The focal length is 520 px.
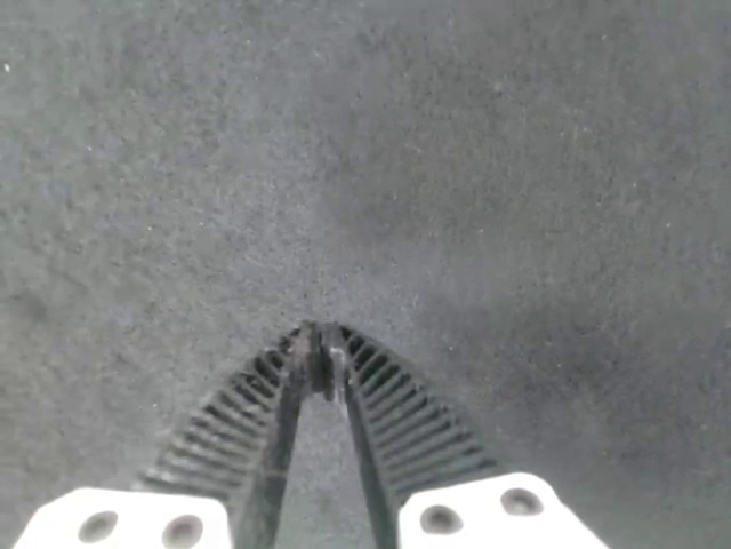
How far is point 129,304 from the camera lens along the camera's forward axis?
157 mm

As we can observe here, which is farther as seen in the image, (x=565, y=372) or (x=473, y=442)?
(x=565, y=372)

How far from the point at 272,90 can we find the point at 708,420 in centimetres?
16.5

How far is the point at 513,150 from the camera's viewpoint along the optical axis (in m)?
0.148

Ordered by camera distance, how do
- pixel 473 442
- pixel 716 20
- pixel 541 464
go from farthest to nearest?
pixel 541 464
pixel 716 20
pixel 473 442

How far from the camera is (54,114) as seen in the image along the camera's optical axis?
147mm

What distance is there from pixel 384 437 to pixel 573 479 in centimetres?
10.4

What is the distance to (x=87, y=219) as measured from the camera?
0.152m

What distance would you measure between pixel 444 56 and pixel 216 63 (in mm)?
63

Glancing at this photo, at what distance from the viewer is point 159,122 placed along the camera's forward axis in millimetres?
147

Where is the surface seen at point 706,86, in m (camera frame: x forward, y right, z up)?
(0.144, 0.097, 0.050)

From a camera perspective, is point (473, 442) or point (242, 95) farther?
point (242, 95)

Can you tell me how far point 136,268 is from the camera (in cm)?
15.5

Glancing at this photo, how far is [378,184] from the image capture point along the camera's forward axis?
14.9 centimetres

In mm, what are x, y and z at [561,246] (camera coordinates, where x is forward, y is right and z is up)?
(153, 59, 6)

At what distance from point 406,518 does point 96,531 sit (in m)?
0.043

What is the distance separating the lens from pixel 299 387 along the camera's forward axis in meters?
0.117

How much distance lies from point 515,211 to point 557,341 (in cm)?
4.2

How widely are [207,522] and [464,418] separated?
0.153 feet

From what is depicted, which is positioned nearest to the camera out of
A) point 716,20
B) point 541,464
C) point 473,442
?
point 473,442

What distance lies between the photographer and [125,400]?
162 millimetres

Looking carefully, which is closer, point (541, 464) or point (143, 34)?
point (143, 34)

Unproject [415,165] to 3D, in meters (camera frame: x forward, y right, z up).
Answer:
(0.148, 0.016, 0.029)
